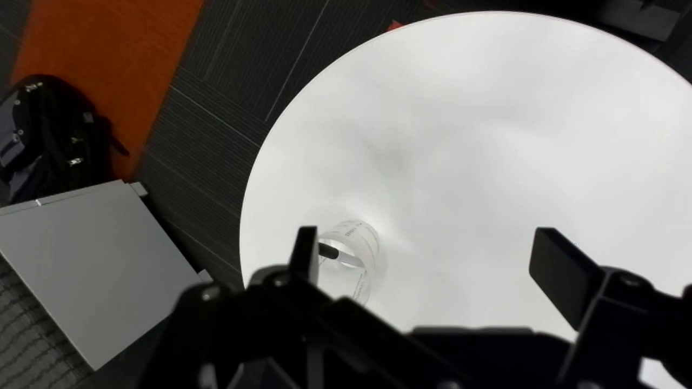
Which of the two, the point at (x=550, y=168) or the point at (x=116, y=188), is further from the camera?

The point at (x=116, y=188).

How far off is the sharpie at (x=348, y=259) from whoever took this picture, in centimetres?

42.8 centimeters.

Could you estimate how much farther the point at (x=14, y=20) is from the camera than the point at (x=218, y=300), in centimetres?

128.1 centimeters.

For this image, is the point at (x=425, y=249) less than 20 centimeters away from the camera? (yes/no)

No.

Estimate how far the sharpie at (x=348, y=259) lies from the point at (x=96, y=252) in the physical scene. (Unit: centimetres)

94.9 centimeters.

